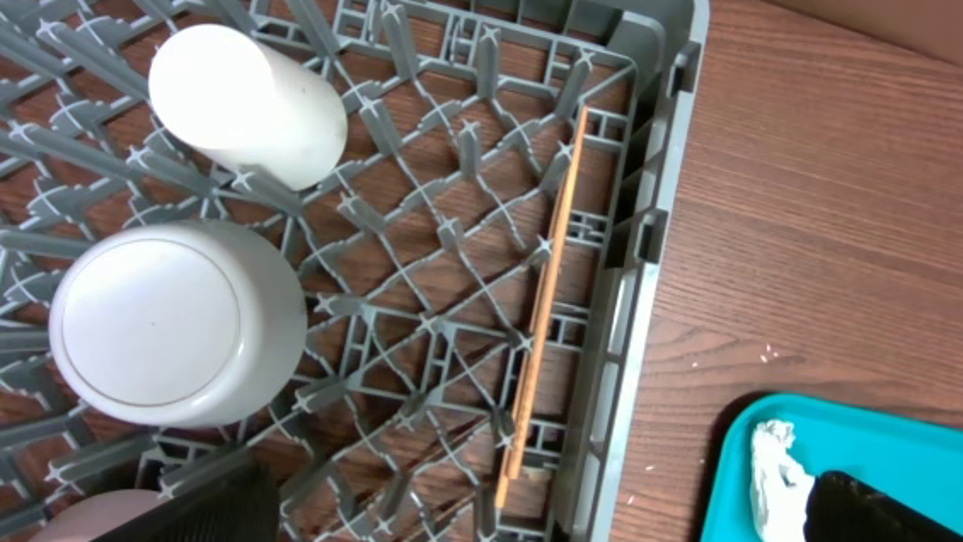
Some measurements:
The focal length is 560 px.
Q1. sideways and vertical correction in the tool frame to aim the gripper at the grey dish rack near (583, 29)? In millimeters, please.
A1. Right by 25 mm and up by 69 mm.

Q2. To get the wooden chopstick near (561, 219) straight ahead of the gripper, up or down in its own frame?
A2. Down.

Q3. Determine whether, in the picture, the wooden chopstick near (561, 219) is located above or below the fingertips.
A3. Above.

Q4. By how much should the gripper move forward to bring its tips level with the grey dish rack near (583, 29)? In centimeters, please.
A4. About 34.0 cm.

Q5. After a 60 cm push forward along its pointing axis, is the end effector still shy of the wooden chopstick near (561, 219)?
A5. No.

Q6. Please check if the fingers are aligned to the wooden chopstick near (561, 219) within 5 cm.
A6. Yes.

